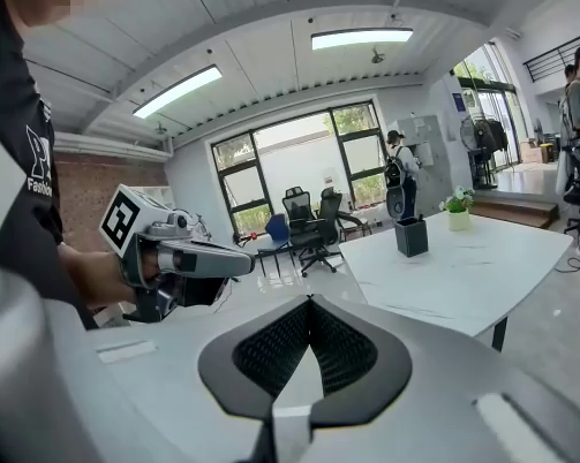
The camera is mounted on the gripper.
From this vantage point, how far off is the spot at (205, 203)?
Approximately 3.46 metres.

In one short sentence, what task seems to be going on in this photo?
Someone seems to be operating hand-held grippers near a white table.

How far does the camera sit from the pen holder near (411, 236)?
It's 0.52 metres away.

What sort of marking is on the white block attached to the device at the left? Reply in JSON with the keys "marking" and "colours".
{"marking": "square fiducial-style marker", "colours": ["black", "white"]}

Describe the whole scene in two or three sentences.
This is a wide-angle view of a bright indoor space with a white ceiling, strip lights and large dark-framed windows. A white table holds a dark container and a small potted plant, with office chairs and a standing person further back. A gripper's dark jaws fill the bottom of the view, and a person in a black shirt holds another device at the left.

